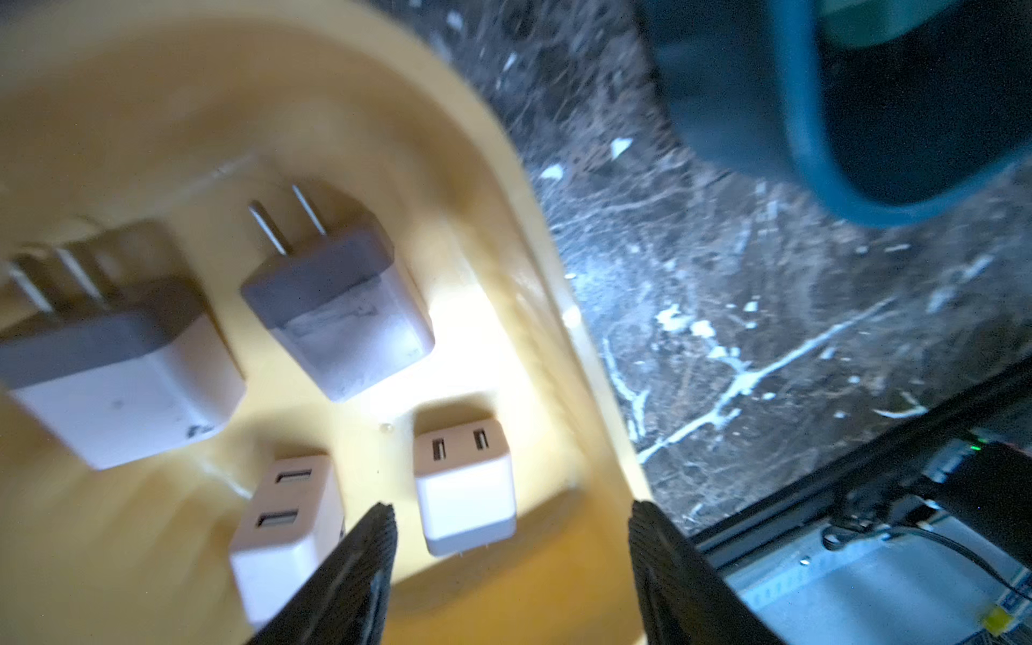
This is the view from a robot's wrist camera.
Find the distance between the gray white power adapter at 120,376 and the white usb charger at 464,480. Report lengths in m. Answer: Straight line: 0.107 meters.
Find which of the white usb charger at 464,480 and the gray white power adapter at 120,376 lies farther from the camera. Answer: Farther: the white usb charger
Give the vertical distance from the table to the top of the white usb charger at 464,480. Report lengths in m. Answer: Its top is 0.034 meters up.
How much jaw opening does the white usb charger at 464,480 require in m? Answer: I'd put it at 0.038 meters.
